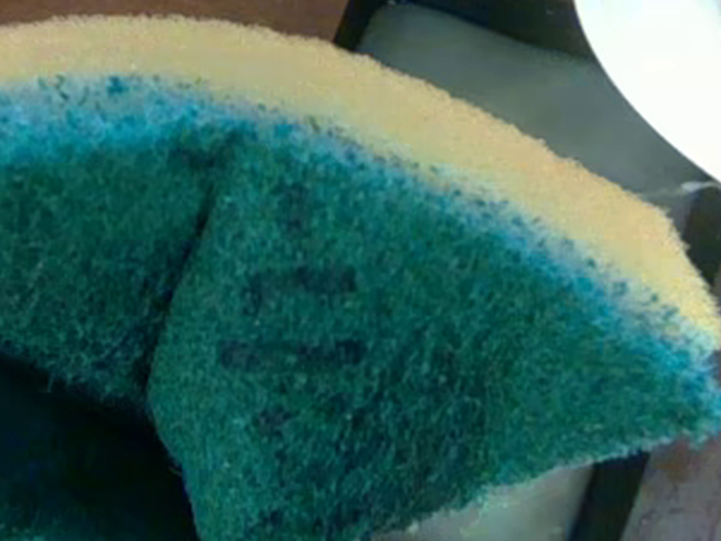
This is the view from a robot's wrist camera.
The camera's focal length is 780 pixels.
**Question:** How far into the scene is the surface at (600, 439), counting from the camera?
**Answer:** 2.7in

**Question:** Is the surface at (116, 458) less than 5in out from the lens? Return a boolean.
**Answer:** true

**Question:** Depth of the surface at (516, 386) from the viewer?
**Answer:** 2.6in

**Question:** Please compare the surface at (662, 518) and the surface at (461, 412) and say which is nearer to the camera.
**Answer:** the surface at (461, 412)

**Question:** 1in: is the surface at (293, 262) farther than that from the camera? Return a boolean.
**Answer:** true

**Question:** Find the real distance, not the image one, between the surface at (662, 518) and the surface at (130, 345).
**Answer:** 13.9in

